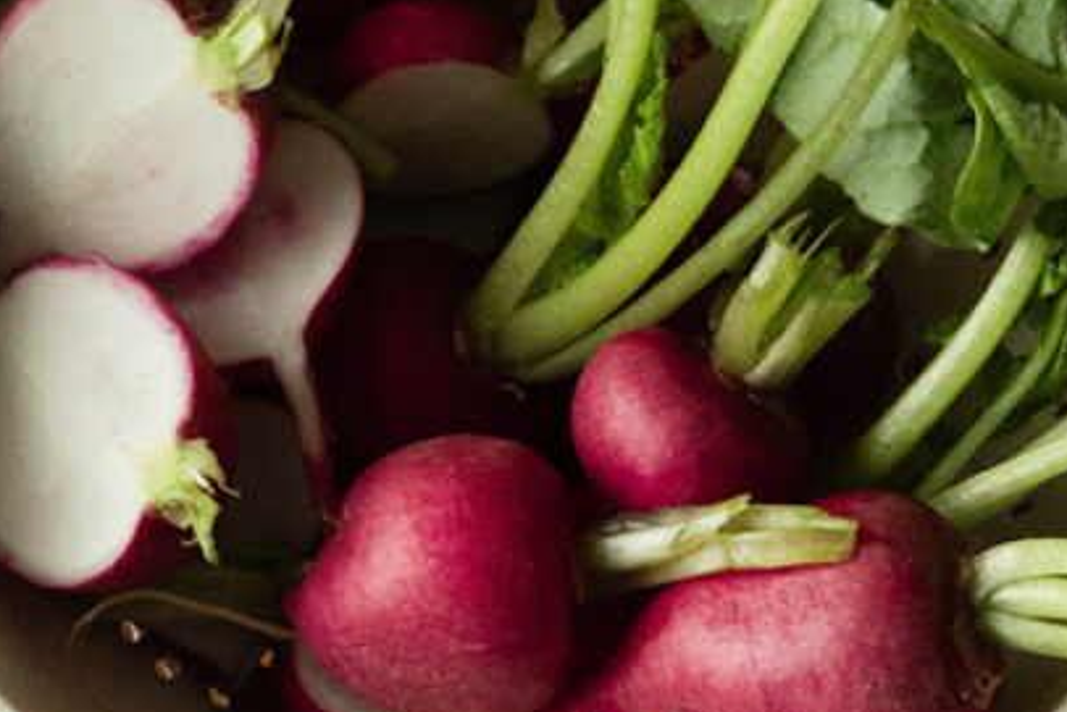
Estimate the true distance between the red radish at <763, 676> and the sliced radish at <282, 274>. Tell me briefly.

About 0.067 m, straight-line.

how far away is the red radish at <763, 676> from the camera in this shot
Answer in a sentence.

The camera is 0.368 m from the red radish at <763, 676>.

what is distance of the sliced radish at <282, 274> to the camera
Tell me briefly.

0.387 m.

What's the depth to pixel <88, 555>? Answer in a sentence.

I'd estimate 0.378 m.

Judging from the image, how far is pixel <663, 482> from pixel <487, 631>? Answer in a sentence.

It's about 0.025 m.

